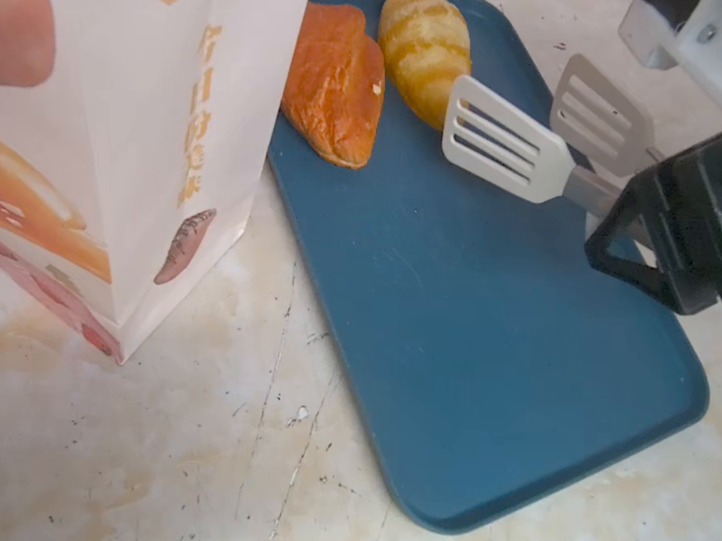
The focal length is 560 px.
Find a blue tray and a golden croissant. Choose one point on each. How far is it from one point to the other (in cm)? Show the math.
Blue tray: at (520, 370), depth ≈ 36.3 cm
Golden croissant: at (421, 23), depth ≈ 40.1 cm
Gap across the image ≈ 23.7 cm
Depth gap = 40.1 - 36.3 = 3.8 cm
Distance = sqrt(gap across the image^2 + depth gap^2) = sqrt(23.7^2 + 3.8^2) = 24.0 cm
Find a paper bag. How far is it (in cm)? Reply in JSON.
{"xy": [20, 2], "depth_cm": 10.9}
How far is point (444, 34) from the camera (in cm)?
40.3
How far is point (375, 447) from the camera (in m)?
0.305
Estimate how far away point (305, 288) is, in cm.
34.2
